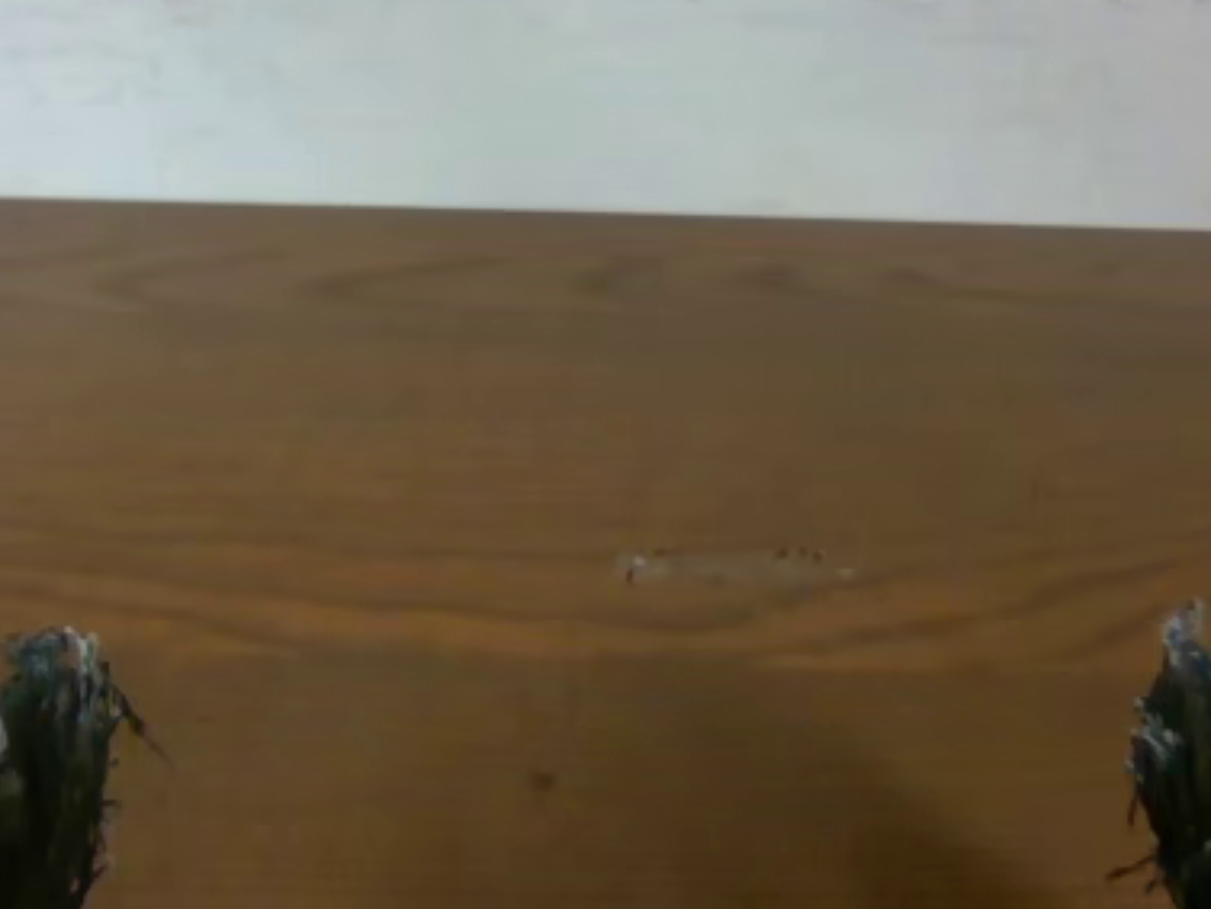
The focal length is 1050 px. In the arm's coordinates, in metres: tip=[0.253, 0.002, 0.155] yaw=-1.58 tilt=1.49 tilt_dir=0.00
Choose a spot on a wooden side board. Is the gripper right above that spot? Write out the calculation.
Wooden side board: at (281, 441)
Where the gripper would land: below the image
Offset right in the image ≈ -0.127 m
Offset up in the image ≈ 0.279 m
Image right, in the arm's axes = (cos(yaw), sin(yaw)) = (cos(-1.58), sin(-1.58)) = (-0.009, -1.000)
Image up, in the arm's axes = (-sin(yaw), cos(yaw)) = (1.000, -0.009)
Move = offset right × image right + offset up × image up = -0.127 × (-0.009, -1.000) + 0.279 × (1.000, -0.009) = (0.280, 0.124) m
New position = tip + move = (0.253, 0.002) + (0.280, 0.124) = (0.533, 0.126) m
Length of the move = √(0.280² + 0.124²) = 0.306 m
Lined up (within 0.02 m)? 0.306 ≥ 0.02, so no
